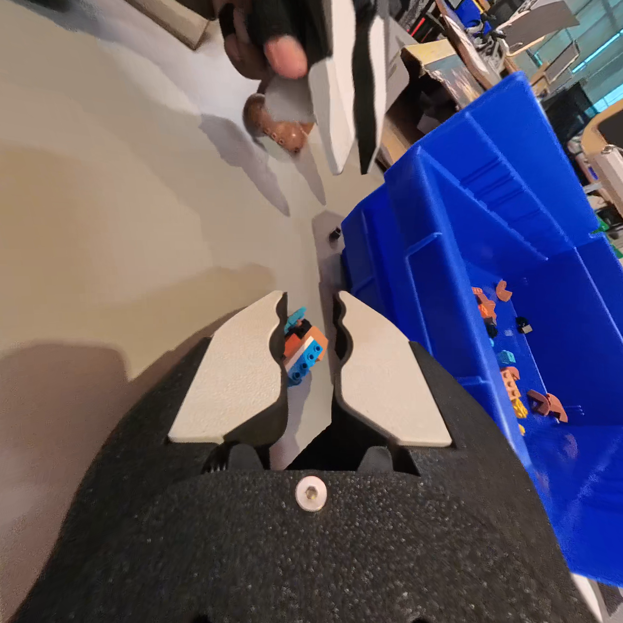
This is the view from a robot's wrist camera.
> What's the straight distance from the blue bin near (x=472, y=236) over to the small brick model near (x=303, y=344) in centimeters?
20 cm.
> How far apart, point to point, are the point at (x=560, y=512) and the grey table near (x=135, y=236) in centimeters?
26 cm.
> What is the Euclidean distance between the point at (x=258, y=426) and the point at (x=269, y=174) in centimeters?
23 cm.
